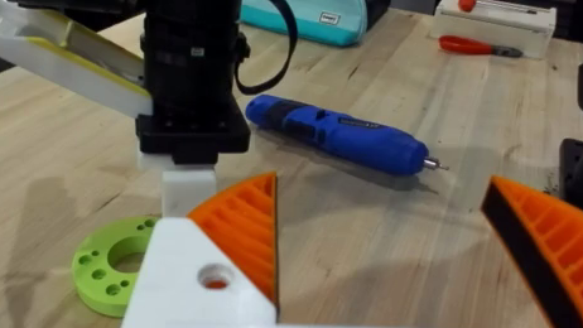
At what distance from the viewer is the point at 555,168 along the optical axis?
507 mm

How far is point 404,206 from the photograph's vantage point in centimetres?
43.9

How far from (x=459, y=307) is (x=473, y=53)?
525 millimetres

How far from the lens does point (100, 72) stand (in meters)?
0.25

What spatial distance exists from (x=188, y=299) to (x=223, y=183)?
0.35 m

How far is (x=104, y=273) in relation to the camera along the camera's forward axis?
0.33m

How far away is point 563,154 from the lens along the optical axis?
48.7 cm

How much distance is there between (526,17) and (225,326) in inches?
32.41

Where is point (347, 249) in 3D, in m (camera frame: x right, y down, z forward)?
(0.047, 0.072, 0.388)

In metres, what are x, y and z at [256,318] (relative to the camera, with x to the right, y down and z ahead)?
(-0.008, 0.034, 0.099)

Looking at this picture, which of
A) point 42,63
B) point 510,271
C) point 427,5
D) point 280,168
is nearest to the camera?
point 42,63

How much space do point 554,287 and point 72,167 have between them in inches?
17.26

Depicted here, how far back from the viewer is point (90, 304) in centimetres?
31.8

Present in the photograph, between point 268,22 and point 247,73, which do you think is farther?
point 268,22

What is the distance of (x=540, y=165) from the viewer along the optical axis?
50.9cm

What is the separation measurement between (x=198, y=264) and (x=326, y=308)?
9.69 inches

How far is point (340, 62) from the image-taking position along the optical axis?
70.3cm

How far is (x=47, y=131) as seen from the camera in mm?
501

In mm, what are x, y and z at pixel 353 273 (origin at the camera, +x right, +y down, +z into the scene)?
(49, 87, 368)

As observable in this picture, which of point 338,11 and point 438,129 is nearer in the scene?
point 438,129

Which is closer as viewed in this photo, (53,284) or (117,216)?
(53,284)

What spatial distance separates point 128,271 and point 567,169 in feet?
1.39

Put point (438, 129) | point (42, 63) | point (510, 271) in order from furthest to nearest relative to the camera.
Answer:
1. point (438, 129)
2. point (510, 271)
3. point (42, 63)
